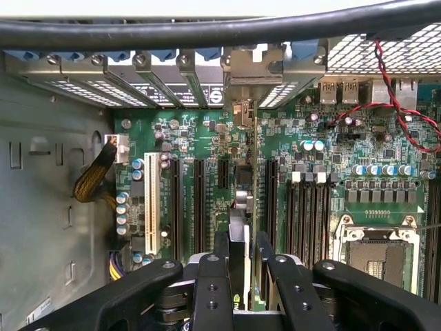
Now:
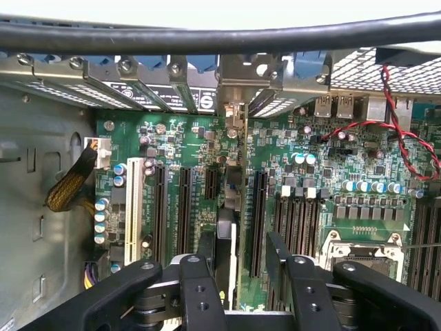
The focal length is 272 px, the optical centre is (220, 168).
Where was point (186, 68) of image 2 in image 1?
[194, 58]
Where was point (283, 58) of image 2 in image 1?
[282, 43]
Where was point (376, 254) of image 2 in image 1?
[391, 237]
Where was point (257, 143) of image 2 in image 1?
[266, 133]
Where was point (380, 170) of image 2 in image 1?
[390, 153]
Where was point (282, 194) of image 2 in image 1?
[293, 180]
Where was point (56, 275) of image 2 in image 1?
[84, 263]
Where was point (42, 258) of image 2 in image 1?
[71, 245]
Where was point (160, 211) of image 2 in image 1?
[177, 202]
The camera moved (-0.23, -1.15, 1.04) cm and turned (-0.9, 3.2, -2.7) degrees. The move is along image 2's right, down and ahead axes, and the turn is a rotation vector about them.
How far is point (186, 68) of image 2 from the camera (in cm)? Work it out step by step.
Match in image 1: (194, 58)
Lens distortion: small
With the camera's turn undone = (194, 58) rotated by (0.9, -3.2, 2.7) degrees = (184, 51)
Parallax in y = 51 − 68 = -17 px
Pixels from centre = 51 − 168 = -117 px
Depth = (focal length × move down − pixels from centre × move ahead) ÷ parallax = (272 × (-1.15) − (-117) × 1.04) ÷ (-17) = (-312.8 − (-121.68)) ÷ (-17) = -191.12 ÷ (-17) = 11.2 cm
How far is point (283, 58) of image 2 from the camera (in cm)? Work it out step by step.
Match in image 1: (282, 43)
Lens distortion: small
With the camera's turn undone = (282, 43) rotated by (0.9, -3.2, 2.7) degrees = (272, 42)
Parallax in y = 42 − 58 = -16 px
Pixels from centre = 42 − 168 = -126 px
Depth = (focal length × move down − pixels from centre × move ahead) ÷ parallax = (272 × (-1.15) − (-126) × 1.04) ÷ (-16) = (-312.8 − (-131.04)) ÷ (-16) = -181.76 ÷ (-16) = 11.4 cm
